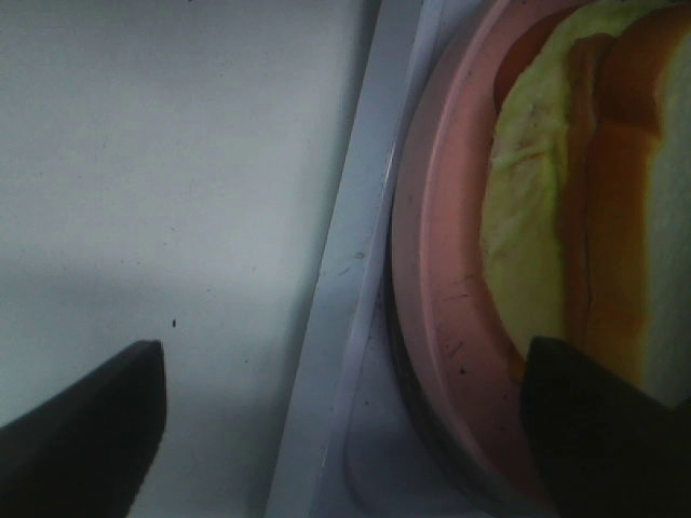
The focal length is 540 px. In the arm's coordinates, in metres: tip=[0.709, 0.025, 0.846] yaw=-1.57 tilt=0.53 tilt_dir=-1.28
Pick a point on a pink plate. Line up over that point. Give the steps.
Pink plate: at (457, 340)
Going straight down, the gripper lands at: (213, 270)
Error right in the image ≈ 0.070 m
Error up in the image ≈ -0.021 m
Image right, in the arm's axes = (cos(yaw), sin(yaw)) = (cos(-1.57), sin(-1.57)) = (0.001, -1.000)
Image up, in the arm's axes = (-sin(yaw), cos(yaw)) = (1.000, 0.001)
Move = error right · image right + error up · image up = 0.070 · (0.001, -1.000) + (-0.021) · (1.000, 0.001) = (-0.021, -0.070) m
Target = tip + move = (0.709, 0.025) + (-0.021, -0.070) = (0.688, -0.045) m
Distance to move = √((-0.021)² + (-0.070)²) = 0.073 m
Lined up already (within 0.02 m)? 0.073 ≥ 0.02, so no
